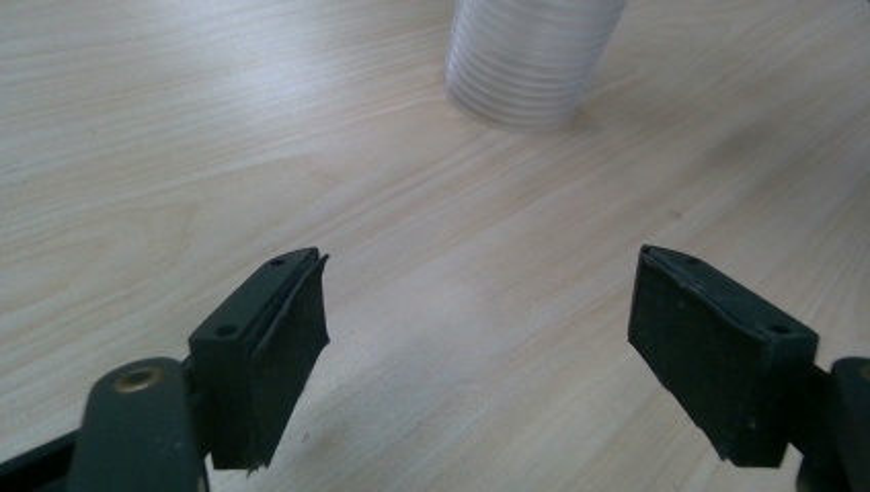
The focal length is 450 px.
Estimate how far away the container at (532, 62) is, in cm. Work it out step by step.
Actual size ≈ 6.7 cm
Edges: (446, 65), (594, 65)
Size in pixels = 594 − 446 = 148 px
Distance = focal length × actual size ÷ size in pixels = 450 × 6.7 ÷ 148 = 20.4 cm
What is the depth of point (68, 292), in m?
0.137
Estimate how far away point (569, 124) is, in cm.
22.5
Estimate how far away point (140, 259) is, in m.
0.147
